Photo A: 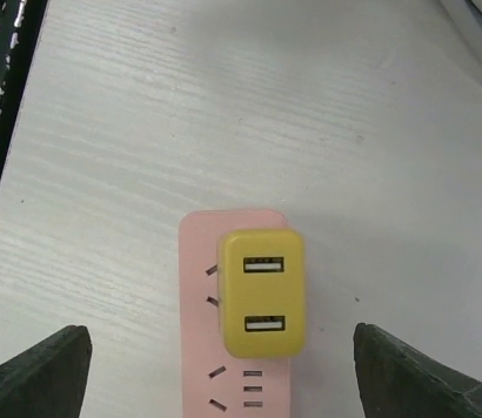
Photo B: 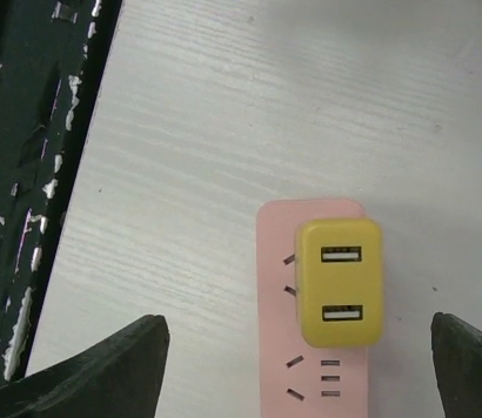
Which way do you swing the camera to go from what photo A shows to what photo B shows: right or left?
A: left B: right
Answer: A
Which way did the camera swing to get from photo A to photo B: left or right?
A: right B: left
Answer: B
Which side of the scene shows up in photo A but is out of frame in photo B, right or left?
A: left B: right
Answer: B
